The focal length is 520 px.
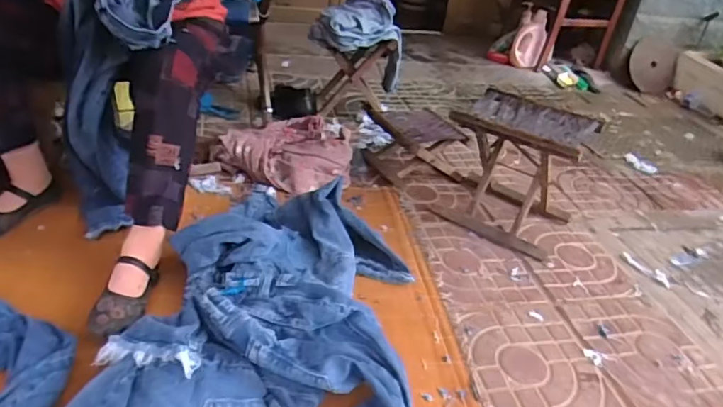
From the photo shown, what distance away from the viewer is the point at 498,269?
1.332m

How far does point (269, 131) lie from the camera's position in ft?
6.440

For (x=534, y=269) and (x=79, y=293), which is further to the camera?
(x=534, y=269)

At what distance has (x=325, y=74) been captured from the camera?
2.698 meters

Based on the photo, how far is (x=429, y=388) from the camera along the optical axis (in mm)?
964

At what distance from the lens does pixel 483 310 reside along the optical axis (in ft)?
3.897

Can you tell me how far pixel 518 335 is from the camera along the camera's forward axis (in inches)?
44.24

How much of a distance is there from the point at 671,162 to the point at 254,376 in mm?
1904

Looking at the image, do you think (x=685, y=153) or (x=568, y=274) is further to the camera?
(x=685, y=153)

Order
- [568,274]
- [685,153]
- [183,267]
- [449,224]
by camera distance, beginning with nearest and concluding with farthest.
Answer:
[183,267]
[568,274]
[449,224]
[685,153]

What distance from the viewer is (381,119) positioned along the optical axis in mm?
1640

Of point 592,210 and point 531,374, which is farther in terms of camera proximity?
point 592,210

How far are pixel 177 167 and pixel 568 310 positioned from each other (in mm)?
929

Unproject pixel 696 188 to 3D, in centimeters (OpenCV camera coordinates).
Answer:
(122.2, -5.3, 191.2)

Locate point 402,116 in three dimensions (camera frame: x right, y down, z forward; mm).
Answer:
(139, -295, 1783)

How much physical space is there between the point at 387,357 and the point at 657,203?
1.334 meters

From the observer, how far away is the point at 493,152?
151.5cm

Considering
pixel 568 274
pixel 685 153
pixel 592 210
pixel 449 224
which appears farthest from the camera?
pixel 685 153

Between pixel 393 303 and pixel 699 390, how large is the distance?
2.067 feet

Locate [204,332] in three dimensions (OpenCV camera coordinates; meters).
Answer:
(-0.264, 0.217, 0.881)

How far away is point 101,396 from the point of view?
778 mm

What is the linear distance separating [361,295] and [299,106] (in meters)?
1.081

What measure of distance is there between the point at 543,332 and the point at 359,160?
87.6 centimetres
